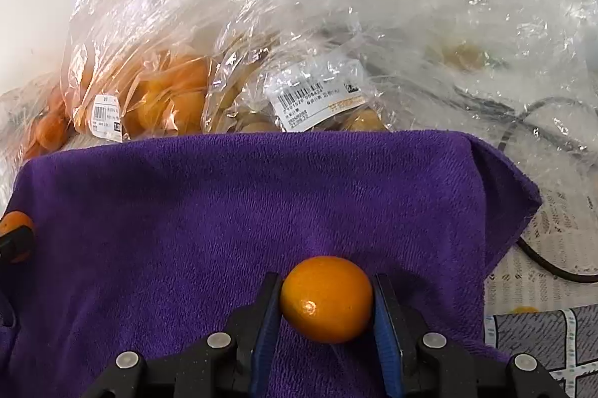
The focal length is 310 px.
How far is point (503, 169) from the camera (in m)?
0.124
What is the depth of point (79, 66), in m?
0.201
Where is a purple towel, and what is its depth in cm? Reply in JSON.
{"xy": [157, 237], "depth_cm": 15.6}
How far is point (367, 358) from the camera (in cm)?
10.7
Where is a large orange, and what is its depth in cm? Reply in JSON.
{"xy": [326, 293], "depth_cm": 10.0}
